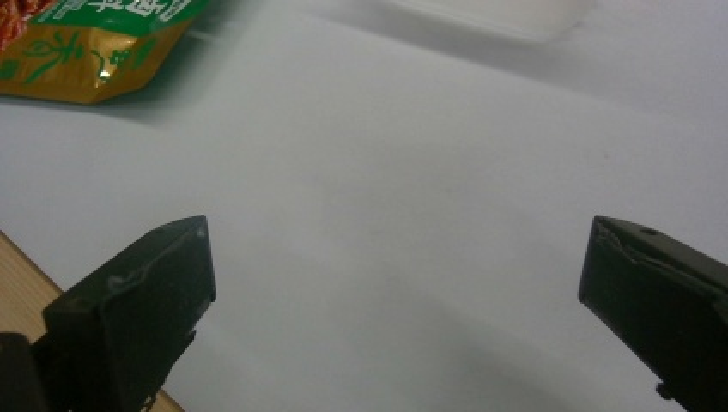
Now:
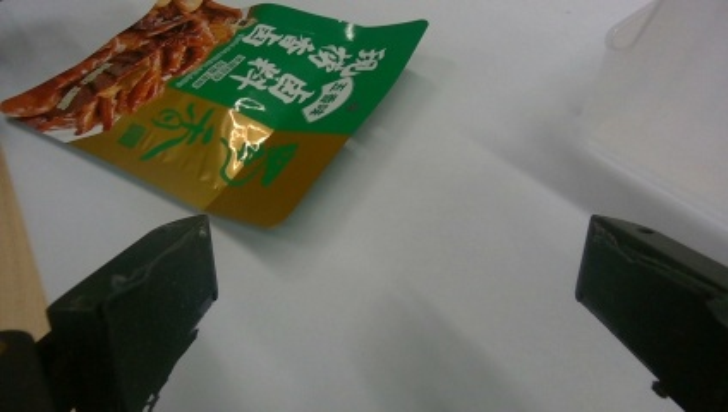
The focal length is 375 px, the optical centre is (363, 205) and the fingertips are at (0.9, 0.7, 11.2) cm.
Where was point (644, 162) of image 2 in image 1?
out of view
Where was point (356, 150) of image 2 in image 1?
[206, 38]
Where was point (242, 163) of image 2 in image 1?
[116, 65]
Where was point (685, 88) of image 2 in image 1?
out of view
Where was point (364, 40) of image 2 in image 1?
out of view
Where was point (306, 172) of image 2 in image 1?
[164, 49]
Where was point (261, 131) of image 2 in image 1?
[127, 39]
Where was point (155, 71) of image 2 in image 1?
[13, 15]
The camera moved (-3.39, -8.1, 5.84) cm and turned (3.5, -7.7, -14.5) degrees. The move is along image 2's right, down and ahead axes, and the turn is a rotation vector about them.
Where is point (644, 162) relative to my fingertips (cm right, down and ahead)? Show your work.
In image 1: out of view, so can't triangulate
Depth by eye ≈ 17.7 cm
Right of the camera ≈ 13.5 cm
Down from the camera ≈ -2.1 cm
Offset = (right, down, depth) - fingertips = (13.5, -2.1, 17.7) - (0.9, 0.7, 11.2) = (12.6, -2.8, 6.5) cm
If I closed now, would that point be between the fingertips? no
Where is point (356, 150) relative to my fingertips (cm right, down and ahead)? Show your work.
In image 1: (206, 38)
Lens distortion: small
With the camera's turn undone = (206, 38) rotated by (-3.5, 7.7, 14.5) degrees = (305, 45)
Disparity in y = 45 - 150 = -105 px
Pixels from centre = 45 - 205 = -160 px
Depth = (focal length · move down - pixels from centre · move ahead) / disparity = (375 · (-8.1) - (-160) · 5.84) / (-105) = (-3037.5 - (-934.4)) / (-105) = -2103.1 / (-105) = 20.0 cm
Right of the camera = (x - centre x) · depth / focal length = (356 - 363) · 20.0 / 375 = -0.4 cm
Down from the camera = (y - centre y) · depth / focal length = (150 - 205) · 20.0 / 375 = -2.9 cm
Offset = (right, down, depth) - fingertips = (-0.4, -2.9, 20.0) - (0.9, 0.7, 11.2) = (-1.3, -3.6, 8.8) cm
If I closed now, would that point be between the fingertips? no
